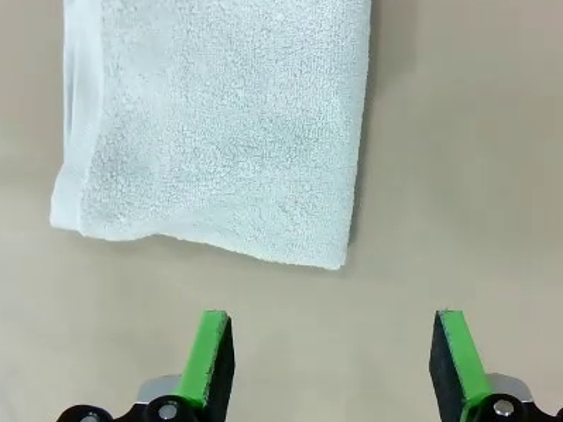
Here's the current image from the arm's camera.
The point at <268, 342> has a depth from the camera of 32.2 cm.
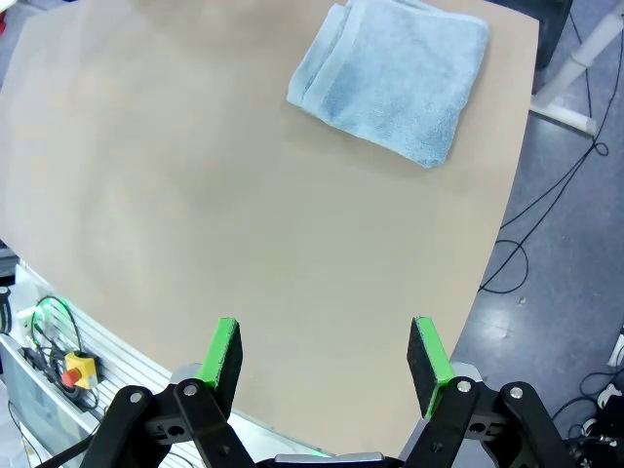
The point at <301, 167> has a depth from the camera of 39.8 cm.
